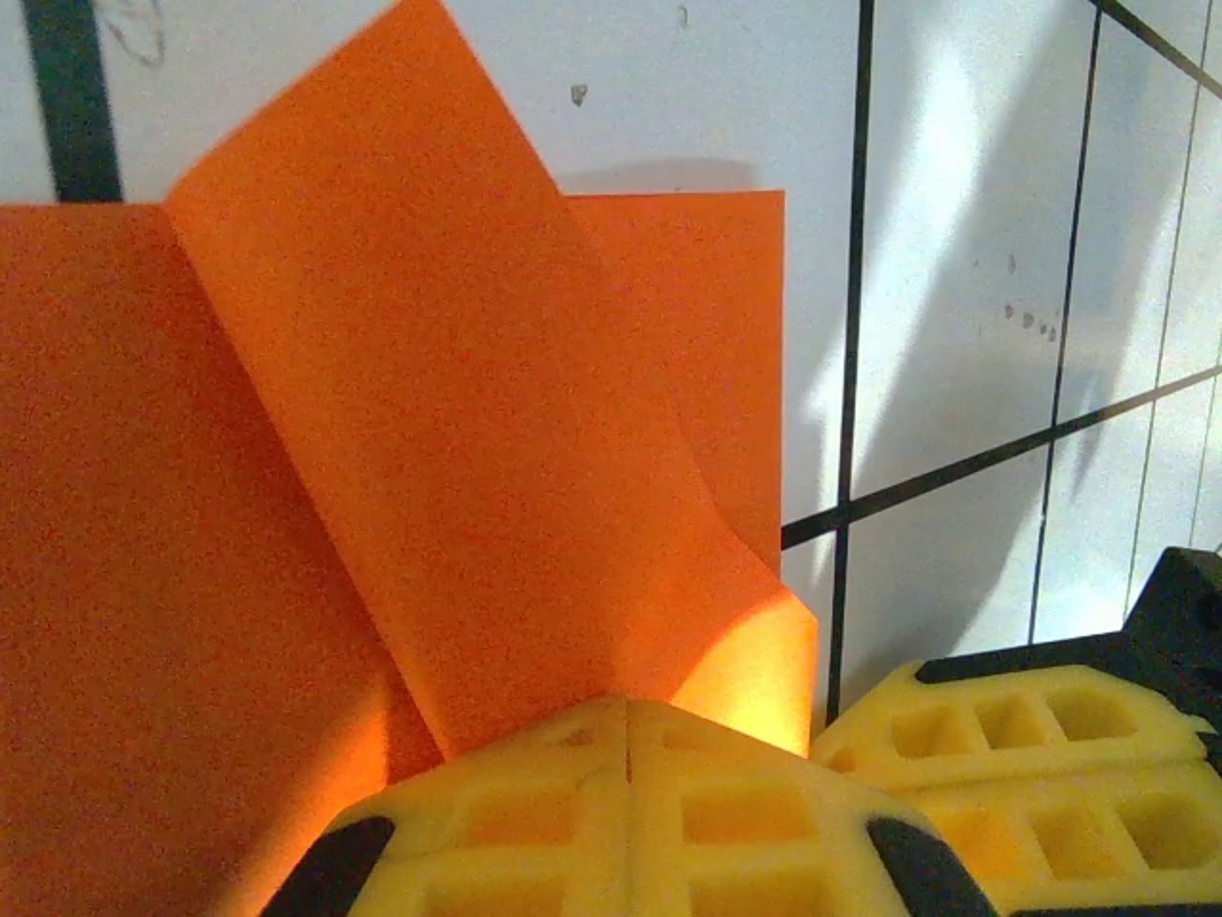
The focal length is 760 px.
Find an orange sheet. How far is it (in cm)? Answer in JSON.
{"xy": [464, 392], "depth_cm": 6.9}
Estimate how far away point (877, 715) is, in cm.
12.5
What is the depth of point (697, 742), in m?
0.078
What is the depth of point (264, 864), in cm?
6.7
